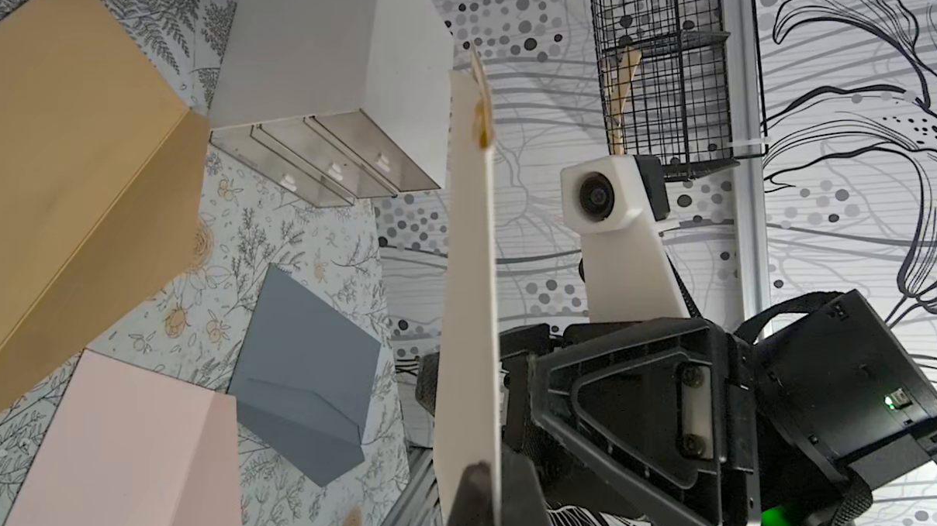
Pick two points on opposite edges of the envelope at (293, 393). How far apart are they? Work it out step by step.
Actual size ~ 14.5 cm
Edge pixels: (261, 438), (348, 320)
Size in the image = sqrt((348 - 261)**2 + (438 - 320)**2) = 147 px
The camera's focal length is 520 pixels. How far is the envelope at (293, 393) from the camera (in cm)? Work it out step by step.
Depth = focal length * actual size / size in the image = 520 * 14.5 / 147 = 51.3 cm
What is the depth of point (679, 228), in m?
0.625
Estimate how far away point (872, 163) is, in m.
0.560
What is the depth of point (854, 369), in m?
0.225
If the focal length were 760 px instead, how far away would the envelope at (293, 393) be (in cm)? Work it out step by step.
Depth = focal length * actual size / size in the image = 760 * 14.5 / 147 = 75.0 cm
